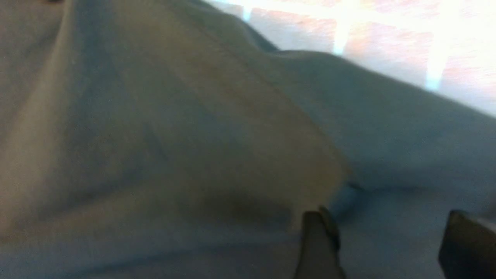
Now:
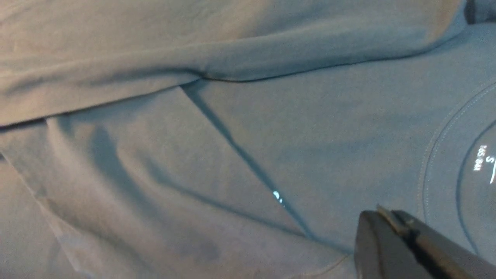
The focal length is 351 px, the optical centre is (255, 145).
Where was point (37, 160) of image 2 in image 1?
out of view
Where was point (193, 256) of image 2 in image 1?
out of view
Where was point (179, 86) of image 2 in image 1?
out of view
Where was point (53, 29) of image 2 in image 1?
out of view
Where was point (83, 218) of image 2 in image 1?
out of view
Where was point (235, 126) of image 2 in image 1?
out of view
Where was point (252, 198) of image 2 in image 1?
out of view
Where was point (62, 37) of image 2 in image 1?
out of view
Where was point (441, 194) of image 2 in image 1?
out of view
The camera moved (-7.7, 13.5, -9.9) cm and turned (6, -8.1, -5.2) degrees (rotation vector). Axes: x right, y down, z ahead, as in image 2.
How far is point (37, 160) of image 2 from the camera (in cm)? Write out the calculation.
Same point in image 1: out of view, so can't triangulate
Depth: about 31.8 cm
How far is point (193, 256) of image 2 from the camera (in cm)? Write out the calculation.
Same point in image 1: out of view, so can't triangulate
Depth: about 28.5 cm
